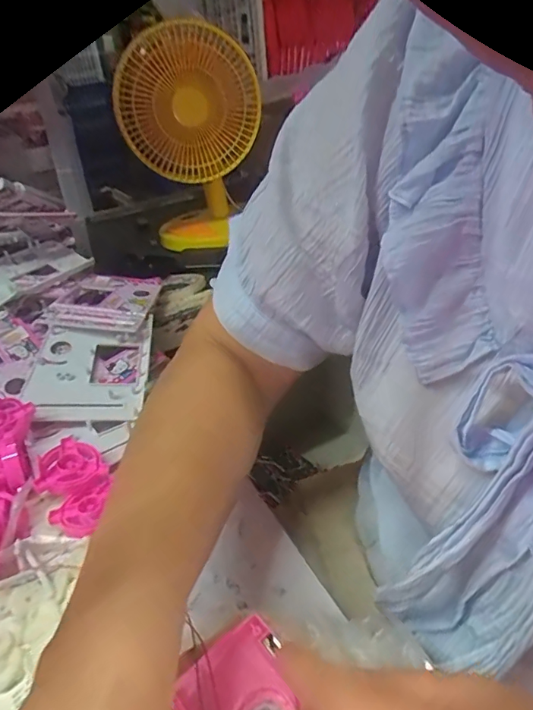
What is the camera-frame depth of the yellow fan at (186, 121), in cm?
79.7
